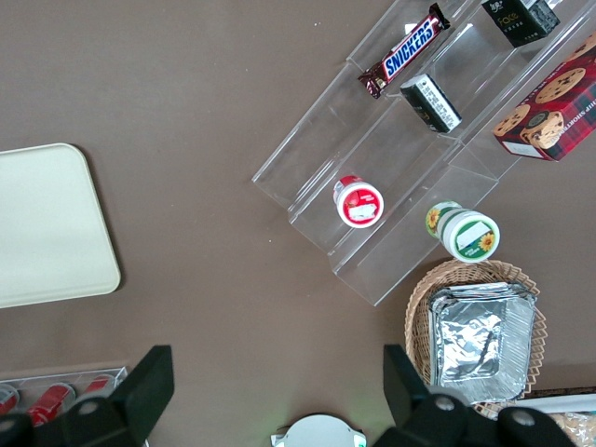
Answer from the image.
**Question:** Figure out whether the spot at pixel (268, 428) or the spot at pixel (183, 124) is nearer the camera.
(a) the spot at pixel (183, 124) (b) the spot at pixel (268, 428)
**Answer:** (a) the spot at pixel (183, 124)

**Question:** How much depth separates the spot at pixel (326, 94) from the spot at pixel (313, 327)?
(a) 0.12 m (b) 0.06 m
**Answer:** (a) 0.12 m

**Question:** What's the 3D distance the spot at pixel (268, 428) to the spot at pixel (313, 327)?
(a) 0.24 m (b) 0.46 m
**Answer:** (a) 0.24 m

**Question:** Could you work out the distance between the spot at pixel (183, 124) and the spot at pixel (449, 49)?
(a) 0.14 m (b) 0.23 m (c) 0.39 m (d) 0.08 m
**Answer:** (c) 0.39 m

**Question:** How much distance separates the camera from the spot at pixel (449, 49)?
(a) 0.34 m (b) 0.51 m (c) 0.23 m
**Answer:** (b) 0.51 m

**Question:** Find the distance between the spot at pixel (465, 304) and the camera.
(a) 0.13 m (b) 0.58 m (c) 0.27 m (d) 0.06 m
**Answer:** (b) 0.58 m

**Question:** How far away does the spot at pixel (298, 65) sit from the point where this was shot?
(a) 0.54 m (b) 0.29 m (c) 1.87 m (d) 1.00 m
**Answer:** (a) 0.54 m

